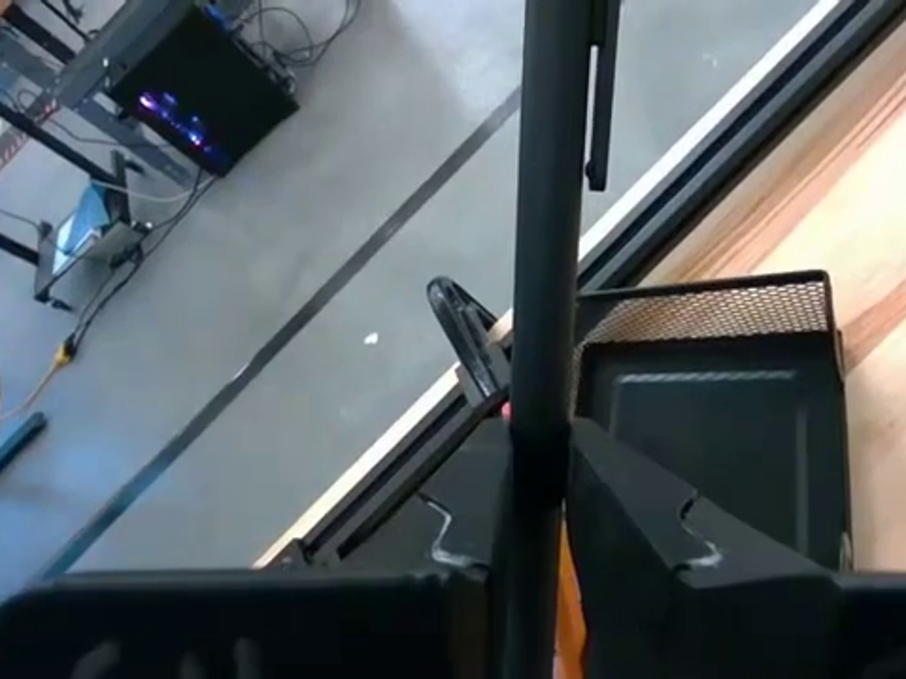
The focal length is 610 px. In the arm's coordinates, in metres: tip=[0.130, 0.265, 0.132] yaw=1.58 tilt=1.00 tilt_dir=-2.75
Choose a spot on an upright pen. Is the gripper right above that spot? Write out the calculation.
Upright pen: at (552, 227)
Spot straight below the gripper: (551, 451)
Offset right in the image ≈ 0.016 m
Offset up in the image ≈ 0.022 m
Image right, in the arm's axes = (cos(yaw), sin(yaw)) = (cos(1.58), sin(1.58)) = (-0.009, 1.000)
Image up, in the arm's axes = (-sin(yaw), cos(yaw)) = (-1.000, -0.009)
Move = offset right × image right + offset up × image up = 0.016 × (-0.009, 1.000) + 0.022 × (-1.000, -0.009) = (-0.022, 0.016) m
Goal = tip + move = (0.130, 0.265) + (-0.022, 0.016) = (0.108, 0.281) m
Length of the move = √((-0.022)² + 0.016²) = 0.027 m
Lined up (within 0.02 m)? 0.027 ≥ 0.02, so no
